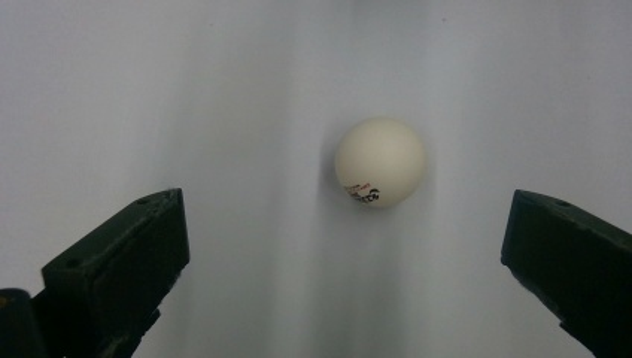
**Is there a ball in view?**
Yep.

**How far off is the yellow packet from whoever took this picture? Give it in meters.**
Not in the image.

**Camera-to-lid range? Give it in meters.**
No lid visible.

